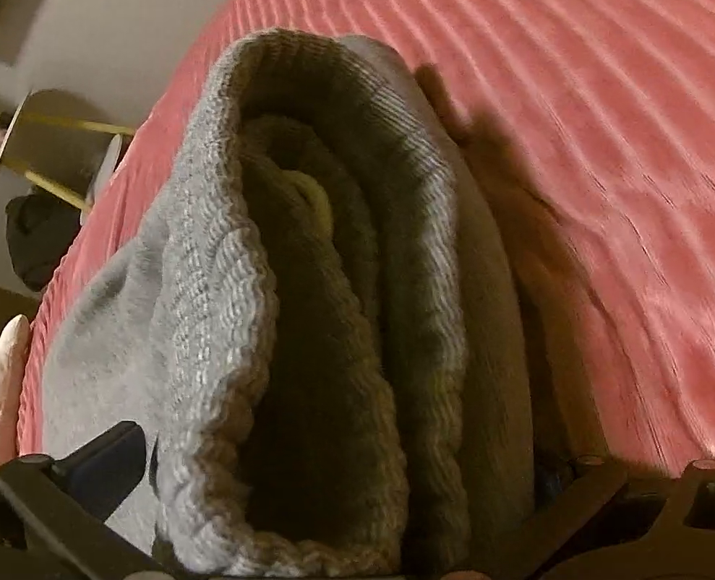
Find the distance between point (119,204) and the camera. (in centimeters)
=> 56.4cm
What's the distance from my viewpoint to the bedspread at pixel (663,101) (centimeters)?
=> 12.5cm
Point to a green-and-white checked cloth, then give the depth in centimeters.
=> This photo doesn't show any green-and-white checked cloth.
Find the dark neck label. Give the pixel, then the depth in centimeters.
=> I'd need a view that shows the dark neck label, and this one doesn't.
